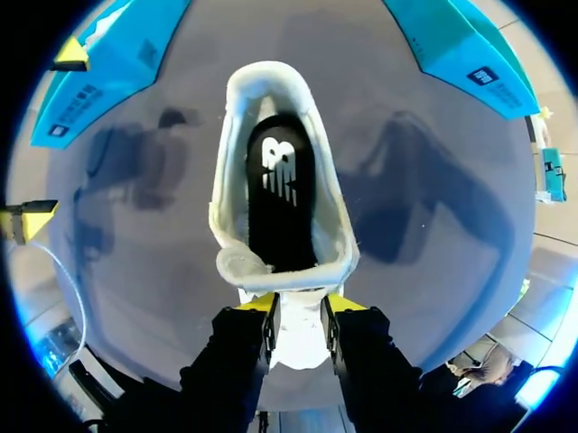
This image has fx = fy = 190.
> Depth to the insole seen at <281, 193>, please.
15.8 cm
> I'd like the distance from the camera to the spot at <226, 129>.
10.4 cm
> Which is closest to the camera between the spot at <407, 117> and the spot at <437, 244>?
The spot at <407, 117>
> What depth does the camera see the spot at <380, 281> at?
22.5 cm
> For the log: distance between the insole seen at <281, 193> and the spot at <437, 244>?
23.3 cm
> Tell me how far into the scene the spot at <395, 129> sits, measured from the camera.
19.8 cm
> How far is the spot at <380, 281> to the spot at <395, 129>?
19.7 cm
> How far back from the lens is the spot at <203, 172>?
18.7 cm
